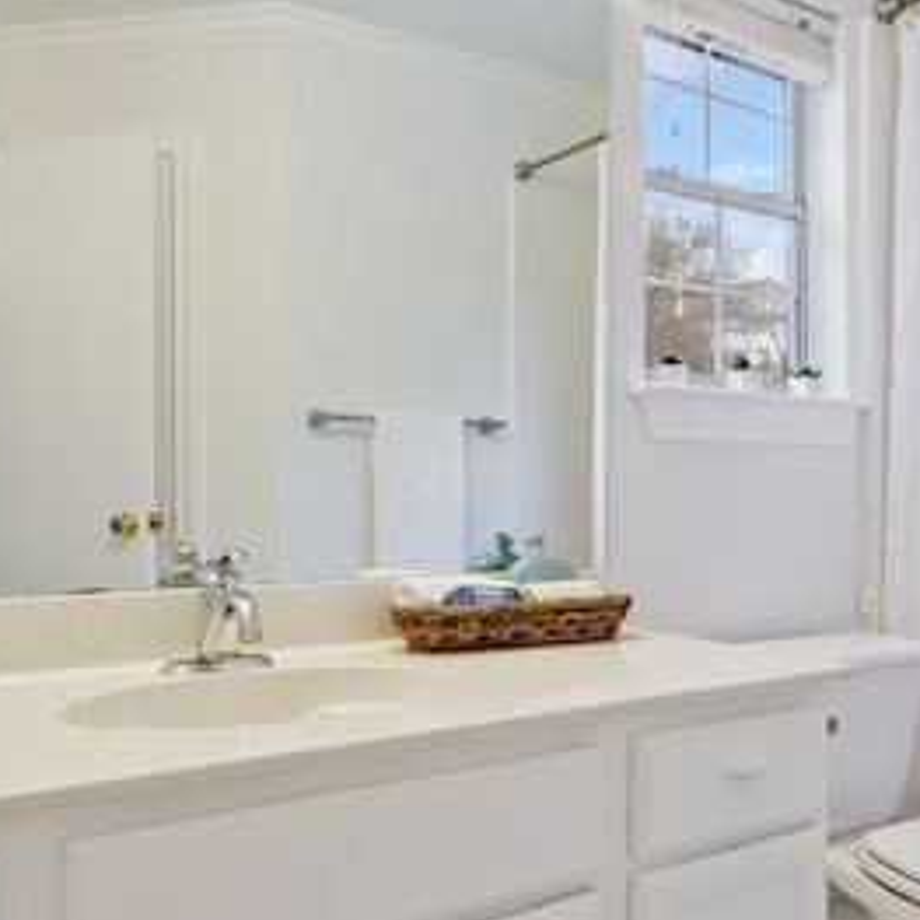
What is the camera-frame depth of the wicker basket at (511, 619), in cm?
144.5
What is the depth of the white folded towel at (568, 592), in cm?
151.8
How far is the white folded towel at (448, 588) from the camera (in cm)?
145.2
